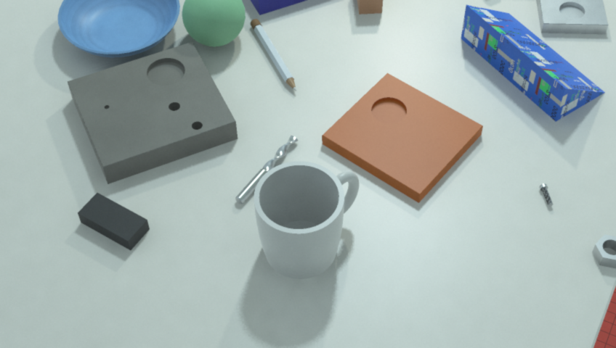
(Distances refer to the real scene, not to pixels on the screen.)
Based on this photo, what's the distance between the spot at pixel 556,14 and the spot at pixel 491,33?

~10.3 centimeters

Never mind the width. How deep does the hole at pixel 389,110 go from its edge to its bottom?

~0.5 centimeters

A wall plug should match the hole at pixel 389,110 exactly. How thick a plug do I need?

~3.6 centimeters

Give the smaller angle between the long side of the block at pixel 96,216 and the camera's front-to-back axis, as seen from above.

~57°

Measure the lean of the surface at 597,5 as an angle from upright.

~90°

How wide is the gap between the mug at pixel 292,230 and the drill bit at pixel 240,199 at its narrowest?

~4.0 centimeters

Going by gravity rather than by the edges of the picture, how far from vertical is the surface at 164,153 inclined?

~0°

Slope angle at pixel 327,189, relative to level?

~89°

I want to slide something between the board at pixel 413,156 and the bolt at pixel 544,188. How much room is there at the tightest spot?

~8.0 centimeters

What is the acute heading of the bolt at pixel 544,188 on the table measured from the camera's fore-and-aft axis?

~9°

